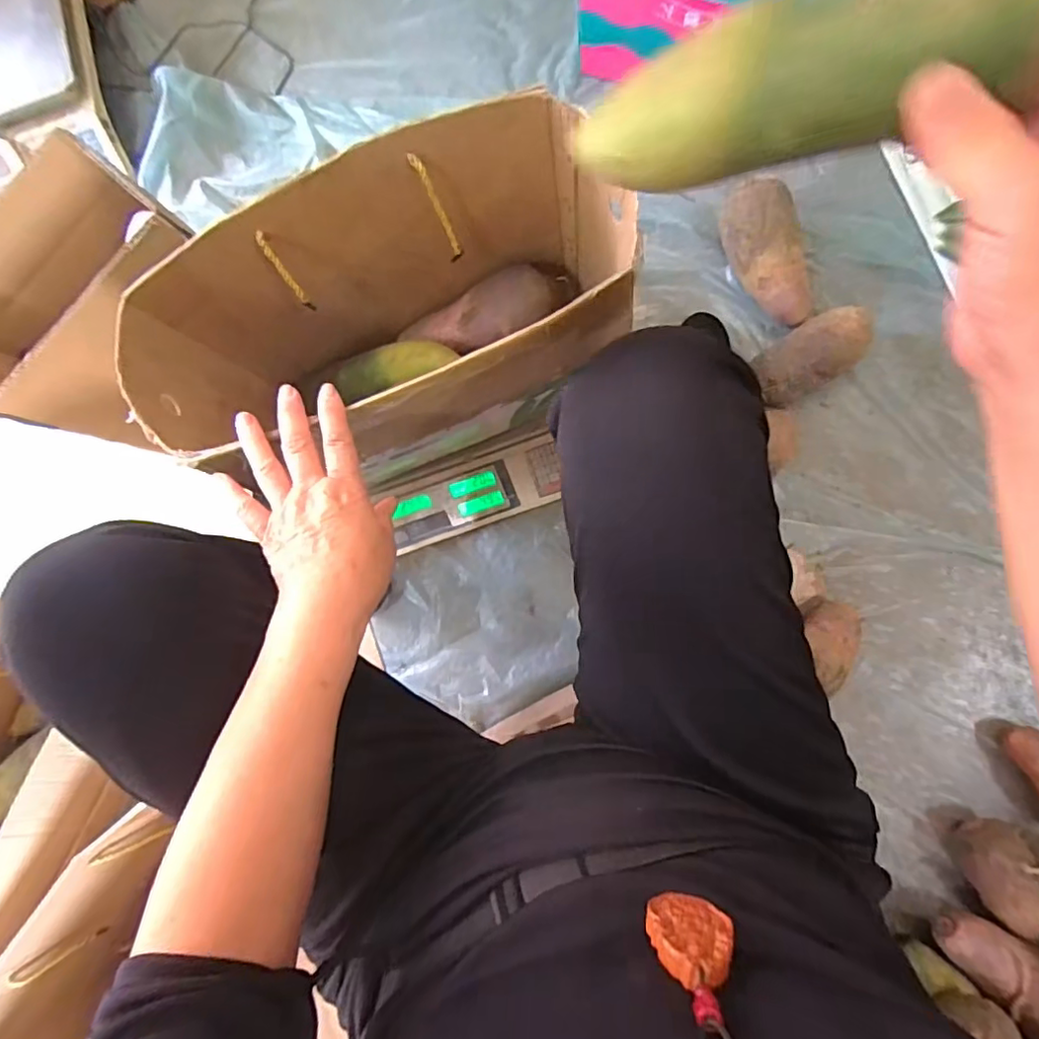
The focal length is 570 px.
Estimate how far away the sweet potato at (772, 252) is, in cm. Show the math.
Opposite edges: (751, 177), (788, 328)
Real size: about 18.6 cm
Apparent size = sqrt((788 - 751)^2 + (328 - 177)^2) = 155 px
Distance = focal length * real size / apparent size = 570 * 18.6 / 155 = 68.4 cm
